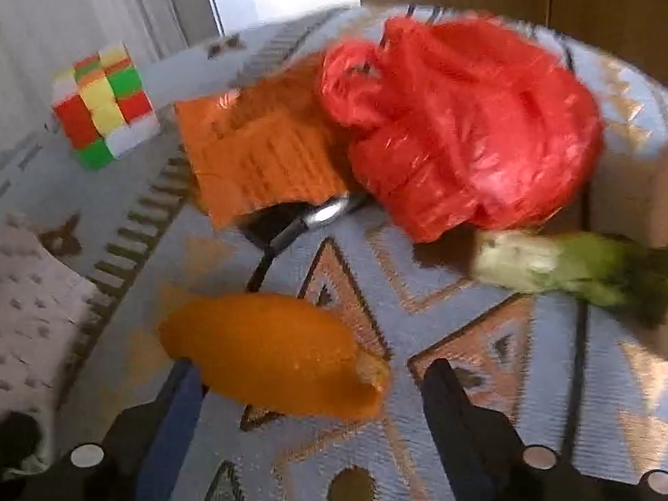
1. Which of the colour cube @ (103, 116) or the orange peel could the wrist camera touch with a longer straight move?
The colour cube
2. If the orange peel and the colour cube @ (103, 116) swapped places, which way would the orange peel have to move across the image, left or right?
Left
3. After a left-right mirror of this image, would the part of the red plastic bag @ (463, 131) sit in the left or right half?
Left
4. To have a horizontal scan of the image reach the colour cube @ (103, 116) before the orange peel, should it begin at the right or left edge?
Left
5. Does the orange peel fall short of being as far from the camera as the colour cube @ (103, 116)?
Yes
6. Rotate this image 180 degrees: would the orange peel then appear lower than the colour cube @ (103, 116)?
No
